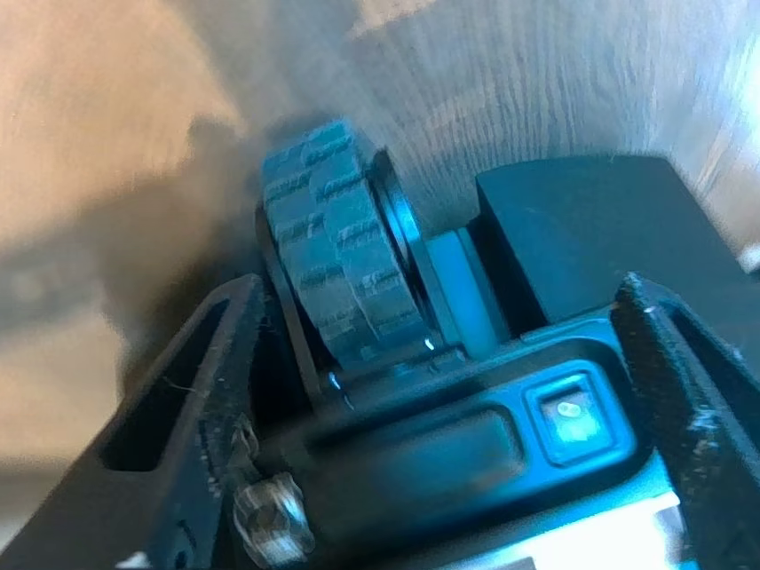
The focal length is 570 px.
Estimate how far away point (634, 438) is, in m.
0.228
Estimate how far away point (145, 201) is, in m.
0.347
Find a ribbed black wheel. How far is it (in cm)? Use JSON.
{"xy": [325, 218], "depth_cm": 25.6}
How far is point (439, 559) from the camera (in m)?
0.233
